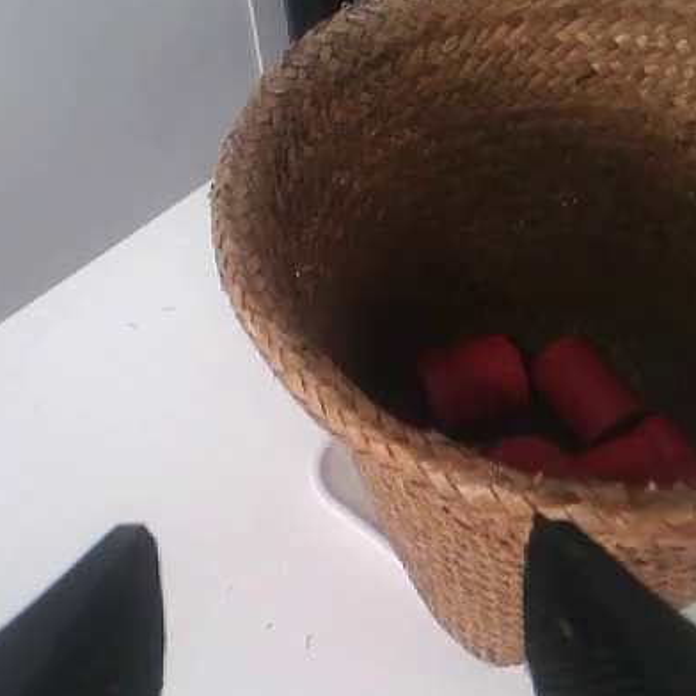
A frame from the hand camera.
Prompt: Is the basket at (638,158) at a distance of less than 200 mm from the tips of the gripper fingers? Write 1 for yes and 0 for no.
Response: 0

